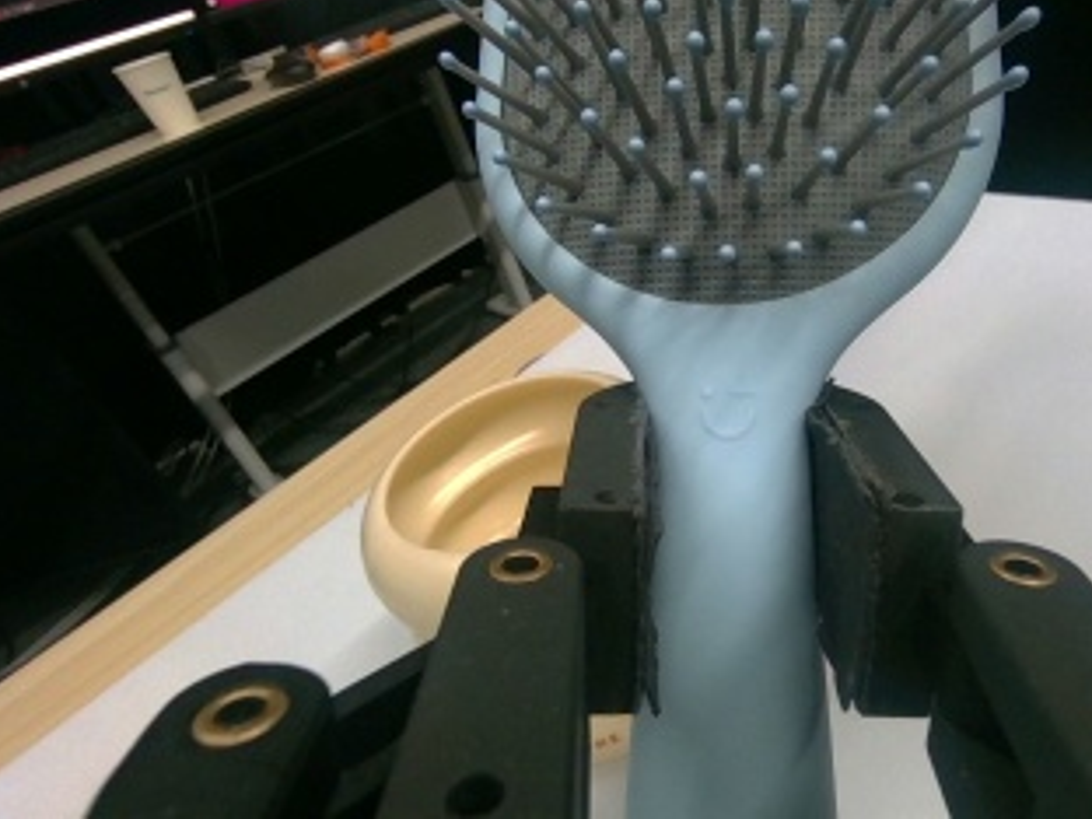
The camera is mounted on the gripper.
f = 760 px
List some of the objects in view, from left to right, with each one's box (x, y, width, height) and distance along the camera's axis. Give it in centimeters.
white cup: [112, 52, 88, 84], 104.5 cm
beige bowl: [360, 371, 270, 389], 26.7 cm

